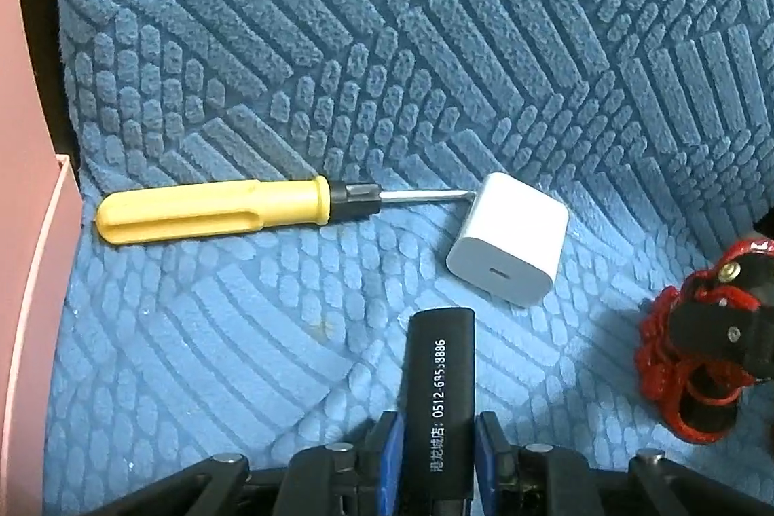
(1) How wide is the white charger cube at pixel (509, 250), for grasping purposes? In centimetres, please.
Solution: 4.1 cm, roughly.
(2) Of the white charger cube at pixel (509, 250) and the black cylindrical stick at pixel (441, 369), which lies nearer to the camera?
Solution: It's the black cylindrical stick.
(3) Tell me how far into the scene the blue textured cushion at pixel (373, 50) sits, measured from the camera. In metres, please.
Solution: 0.156 m, roughly.
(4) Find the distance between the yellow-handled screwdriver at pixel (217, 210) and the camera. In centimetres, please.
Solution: 17.2 cm, roughly.
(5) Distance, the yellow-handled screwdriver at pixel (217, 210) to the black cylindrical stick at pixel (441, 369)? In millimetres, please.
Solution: 99 mm
